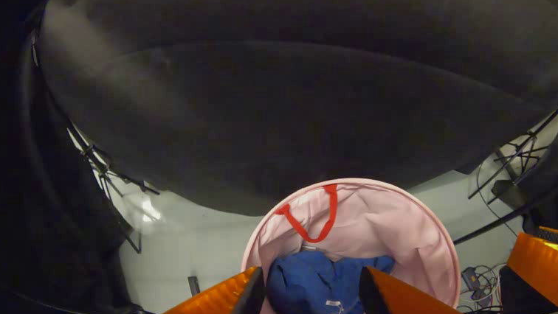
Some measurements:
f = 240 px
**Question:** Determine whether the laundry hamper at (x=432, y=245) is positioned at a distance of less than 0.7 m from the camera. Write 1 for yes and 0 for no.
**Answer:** 1

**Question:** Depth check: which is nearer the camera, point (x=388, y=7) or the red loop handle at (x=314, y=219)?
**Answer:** point (x=388, y=7)

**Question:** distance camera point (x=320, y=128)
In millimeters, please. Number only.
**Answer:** 480

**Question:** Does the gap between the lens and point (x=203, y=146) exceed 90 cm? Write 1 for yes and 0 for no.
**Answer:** 0

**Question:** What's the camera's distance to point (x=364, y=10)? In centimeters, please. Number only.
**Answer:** 28.7

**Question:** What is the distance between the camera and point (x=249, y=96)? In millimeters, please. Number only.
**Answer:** 459

